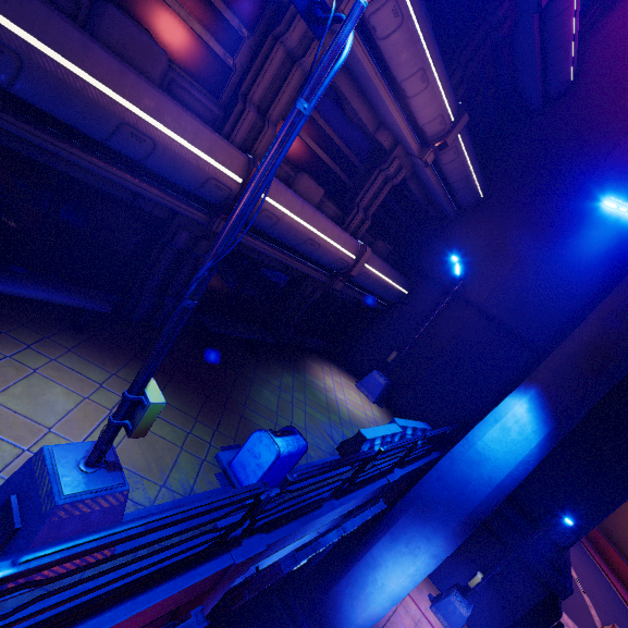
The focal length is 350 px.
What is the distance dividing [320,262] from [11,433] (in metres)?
8.22

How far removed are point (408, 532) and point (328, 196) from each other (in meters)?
9.40

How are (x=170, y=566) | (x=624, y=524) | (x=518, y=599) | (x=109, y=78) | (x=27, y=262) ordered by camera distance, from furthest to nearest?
(x=624, y=524) → (x=518, y=599) → (x=27, y=262) → (x=109, y=78) → (x=170, y=566)

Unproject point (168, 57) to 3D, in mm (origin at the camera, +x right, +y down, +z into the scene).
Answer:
(-2617, -4576, 6278)

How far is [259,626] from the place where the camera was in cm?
857

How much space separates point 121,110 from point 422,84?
705 cm

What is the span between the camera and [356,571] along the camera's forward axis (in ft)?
29.8

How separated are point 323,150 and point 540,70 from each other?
27.8 feet

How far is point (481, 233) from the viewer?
46.2ft

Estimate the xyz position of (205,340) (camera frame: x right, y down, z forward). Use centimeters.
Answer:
(-299, 73, 940)

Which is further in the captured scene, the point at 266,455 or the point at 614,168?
the point at 614,168

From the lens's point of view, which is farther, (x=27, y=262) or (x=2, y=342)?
(x=27, y=262)

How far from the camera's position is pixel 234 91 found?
7154 mm

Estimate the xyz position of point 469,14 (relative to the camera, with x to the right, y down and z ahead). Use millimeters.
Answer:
(4245, -8190, 9968)

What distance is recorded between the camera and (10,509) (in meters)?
3.28

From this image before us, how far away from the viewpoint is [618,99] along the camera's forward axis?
40.8 ft

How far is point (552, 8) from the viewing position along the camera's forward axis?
10431 millimetres

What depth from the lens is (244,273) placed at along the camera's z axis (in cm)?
1038

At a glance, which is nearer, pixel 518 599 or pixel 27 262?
pixel 27 262

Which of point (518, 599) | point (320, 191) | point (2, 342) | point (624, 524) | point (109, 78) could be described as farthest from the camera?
point (624, 524)

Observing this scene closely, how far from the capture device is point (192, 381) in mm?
7759

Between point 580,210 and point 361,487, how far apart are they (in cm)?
1227

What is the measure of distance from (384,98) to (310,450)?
343 inches
